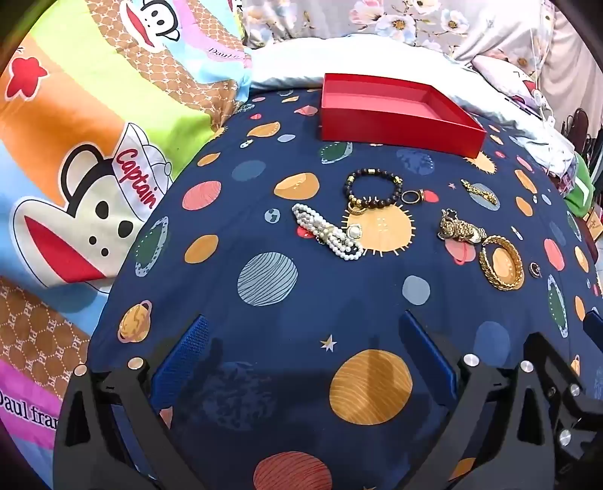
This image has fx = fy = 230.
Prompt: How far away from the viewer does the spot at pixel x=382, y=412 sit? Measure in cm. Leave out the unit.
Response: 11.2

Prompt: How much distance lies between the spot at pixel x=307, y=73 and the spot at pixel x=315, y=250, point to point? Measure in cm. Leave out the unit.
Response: 45.9

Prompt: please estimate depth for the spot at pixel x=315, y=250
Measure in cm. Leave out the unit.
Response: 18.8

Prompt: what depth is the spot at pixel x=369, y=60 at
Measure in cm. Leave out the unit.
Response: 54.8

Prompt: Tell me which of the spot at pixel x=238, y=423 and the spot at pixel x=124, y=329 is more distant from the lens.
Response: spot at pixel x=124, y=329

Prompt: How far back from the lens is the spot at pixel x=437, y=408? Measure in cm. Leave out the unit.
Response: 10.6

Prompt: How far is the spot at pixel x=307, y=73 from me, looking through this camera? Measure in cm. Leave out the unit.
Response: 42.3

